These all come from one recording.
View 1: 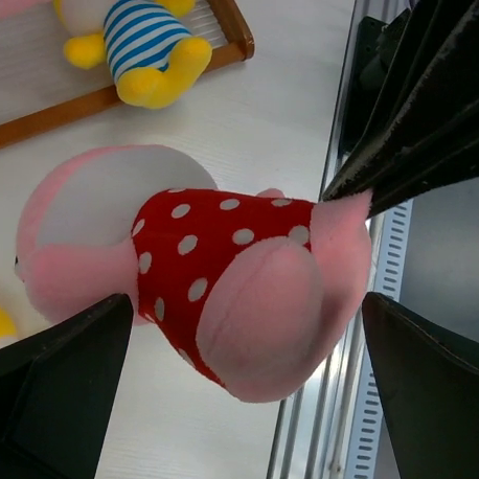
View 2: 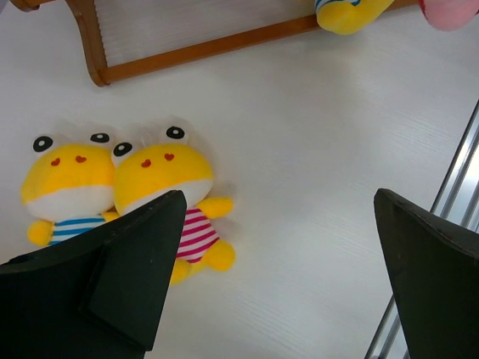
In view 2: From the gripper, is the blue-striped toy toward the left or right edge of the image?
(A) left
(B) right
A

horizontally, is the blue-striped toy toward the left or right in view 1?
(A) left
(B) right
A

